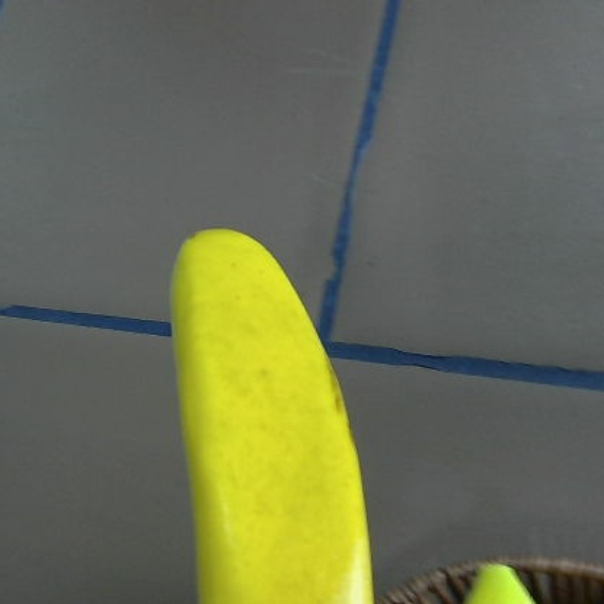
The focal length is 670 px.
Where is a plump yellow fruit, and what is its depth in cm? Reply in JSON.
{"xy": [275, 481], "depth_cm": 12.7}
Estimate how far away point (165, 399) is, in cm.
44.9
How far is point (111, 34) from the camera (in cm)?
58.7
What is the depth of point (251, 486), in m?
0.13
